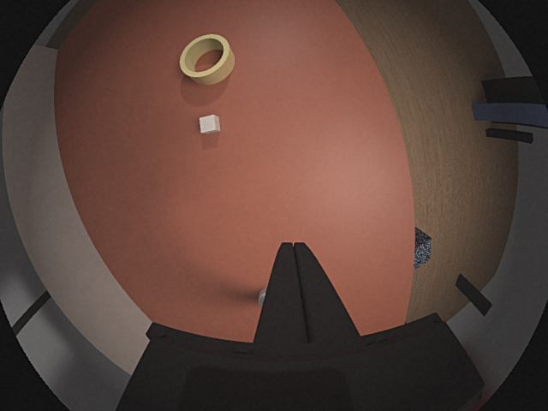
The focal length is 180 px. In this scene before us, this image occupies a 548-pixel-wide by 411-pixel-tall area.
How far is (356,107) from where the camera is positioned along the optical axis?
294 millimetres

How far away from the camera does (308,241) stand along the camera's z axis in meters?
0.38

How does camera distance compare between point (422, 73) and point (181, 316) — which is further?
point (422, 73)

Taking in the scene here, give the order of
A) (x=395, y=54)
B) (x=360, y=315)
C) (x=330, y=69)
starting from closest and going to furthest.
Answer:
(x=330, y=69) < (x=360, y=315) < (x=395, y=54)

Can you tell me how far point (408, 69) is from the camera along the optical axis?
84.9cm

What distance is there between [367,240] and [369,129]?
0.25 meters

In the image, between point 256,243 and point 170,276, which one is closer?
point 256,243

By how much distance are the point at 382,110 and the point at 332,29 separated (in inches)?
8.21

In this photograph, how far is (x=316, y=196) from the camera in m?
0.35

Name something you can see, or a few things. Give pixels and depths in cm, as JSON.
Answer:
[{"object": "block", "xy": [210, 124], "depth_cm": 28.2}]

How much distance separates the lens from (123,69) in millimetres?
248

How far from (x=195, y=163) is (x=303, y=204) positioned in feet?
0.76

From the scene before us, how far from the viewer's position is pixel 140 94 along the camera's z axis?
0.28 m

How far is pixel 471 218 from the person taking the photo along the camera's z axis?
1.24m

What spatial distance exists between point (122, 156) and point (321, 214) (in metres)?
0.49

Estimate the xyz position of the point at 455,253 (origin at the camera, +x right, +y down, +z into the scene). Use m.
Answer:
(2.282, 0.599, 1.387)

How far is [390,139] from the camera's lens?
31.1 centimetres

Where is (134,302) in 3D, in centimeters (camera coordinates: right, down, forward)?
(-55.3, 38.4, 48.6)
